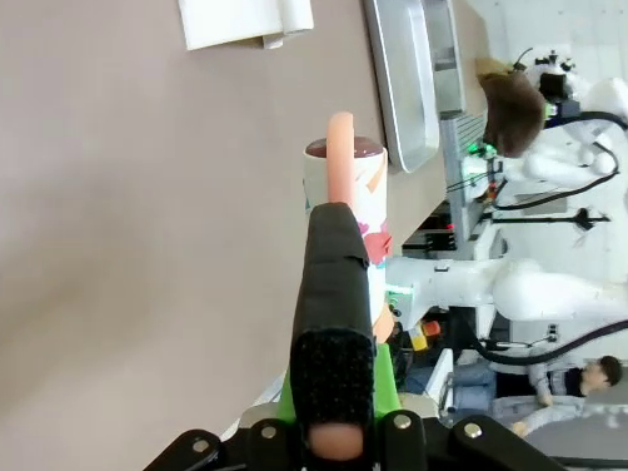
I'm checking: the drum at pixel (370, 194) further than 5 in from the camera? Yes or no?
yes
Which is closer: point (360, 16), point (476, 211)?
point (360, 16)
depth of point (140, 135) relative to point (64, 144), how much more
2.3 in
